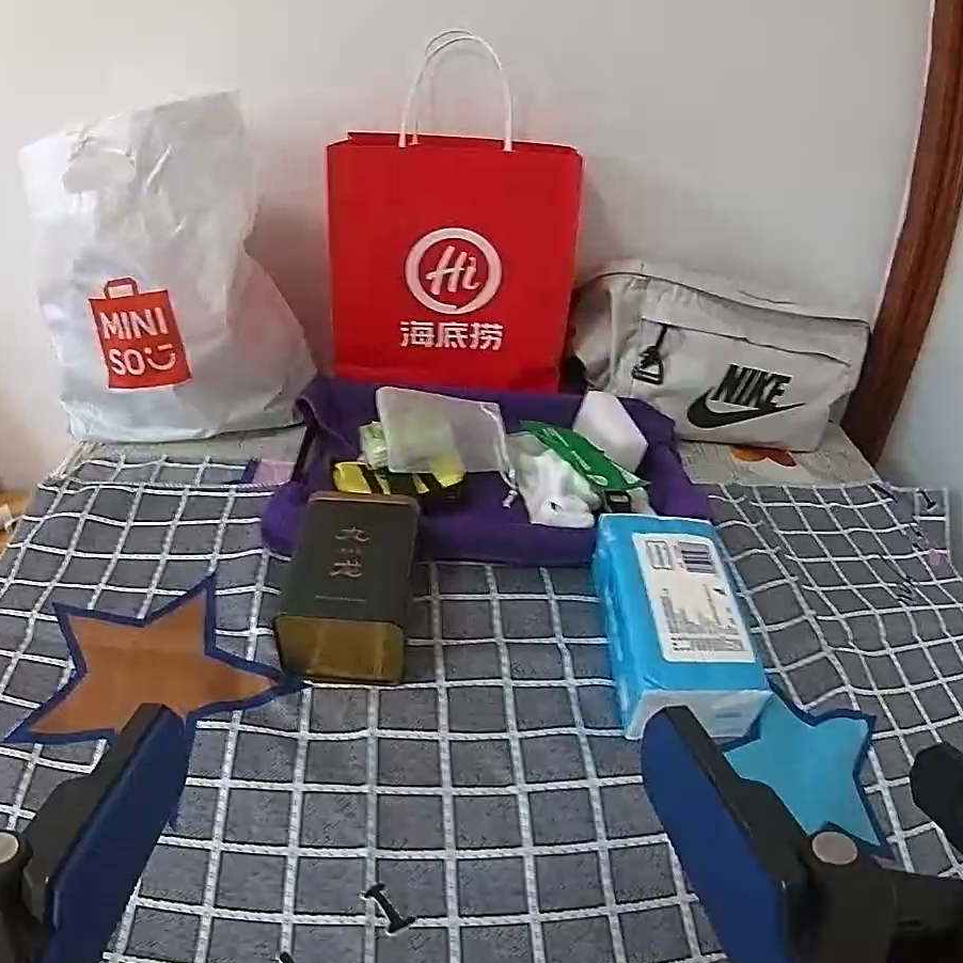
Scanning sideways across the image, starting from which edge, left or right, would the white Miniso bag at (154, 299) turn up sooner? left
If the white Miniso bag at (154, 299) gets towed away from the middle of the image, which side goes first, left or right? left
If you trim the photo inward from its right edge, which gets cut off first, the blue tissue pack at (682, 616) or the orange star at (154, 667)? the blue tissue pack
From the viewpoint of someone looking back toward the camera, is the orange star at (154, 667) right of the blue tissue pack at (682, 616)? yes
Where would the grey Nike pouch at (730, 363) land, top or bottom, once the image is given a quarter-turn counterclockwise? top
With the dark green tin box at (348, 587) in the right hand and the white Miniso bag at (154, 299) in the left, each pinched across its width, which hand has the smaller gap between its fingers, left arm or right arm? right arm
